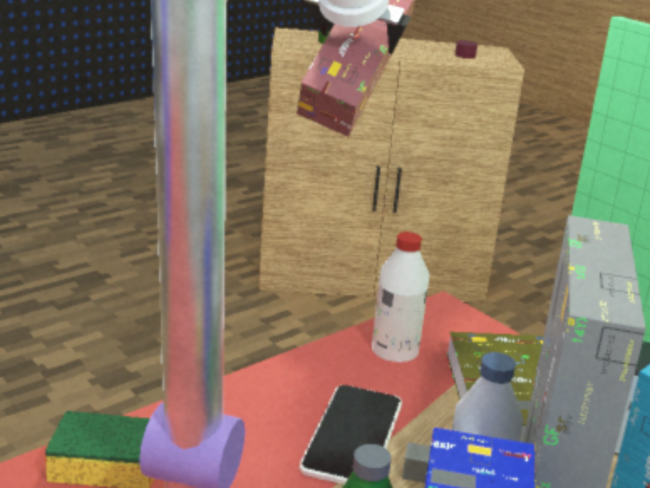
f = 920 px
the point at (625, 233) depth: 809 millimetres
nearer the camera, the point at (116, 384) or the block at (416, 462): The block at (416, 462)
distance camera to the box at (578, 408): 698 millimetres
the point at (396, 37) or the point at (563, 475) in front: The point at (563, 475)
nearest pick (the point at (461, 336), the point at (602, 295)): The point at (602, 295)
